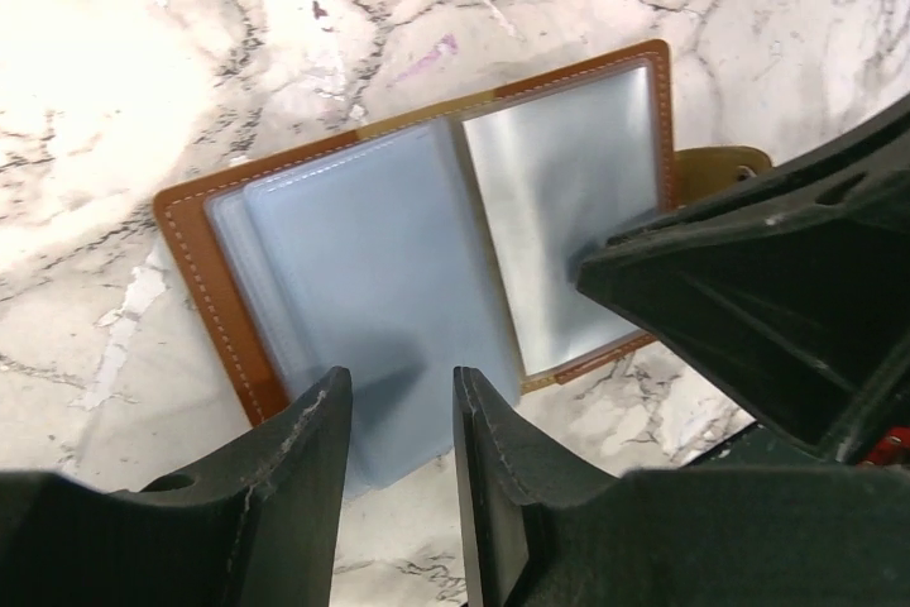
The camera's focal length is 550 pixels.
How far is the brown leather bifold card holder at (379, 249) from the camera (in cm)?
16.9
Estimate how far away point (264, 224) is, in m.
0.140
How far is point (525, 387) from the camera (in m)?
0.198
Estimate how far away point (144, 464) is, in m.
0.151
